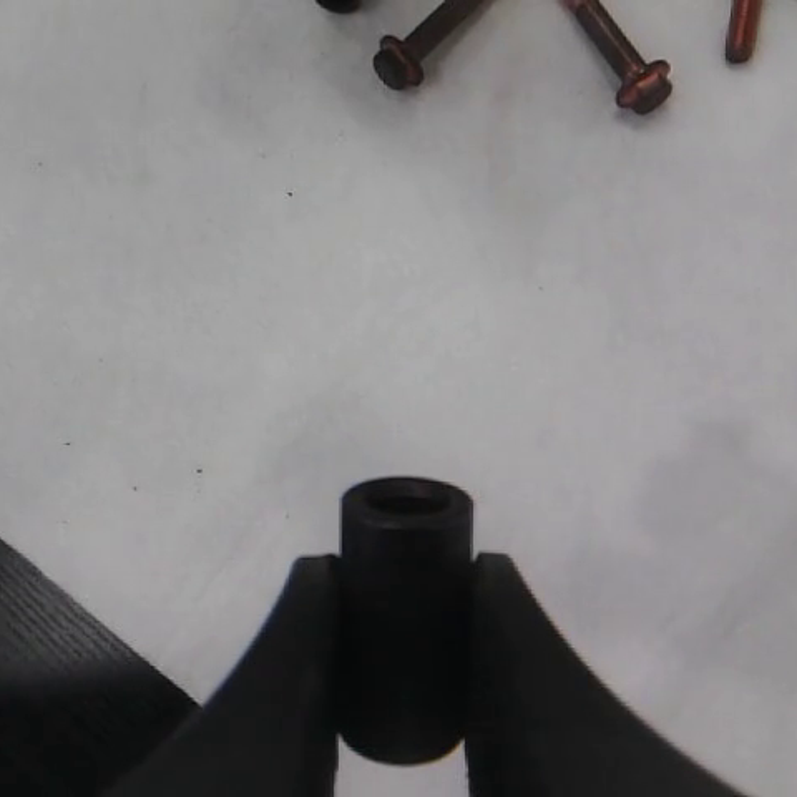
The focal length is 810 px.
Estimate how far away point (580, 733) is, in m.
0.076
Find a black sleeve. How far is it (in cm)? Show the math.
Location: (407, 623)
Edge pixels: (405, 477), (405, 764)
Span in pixels = 764 - 477 = 287 px
Physical span ~ 3.7 cm
Depth = focal length * physical span / span in pixels = 810 * 3.7 / 287 = 10.4 cm
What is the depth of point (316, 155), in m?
0.303
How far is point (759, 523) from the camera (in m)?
0.271
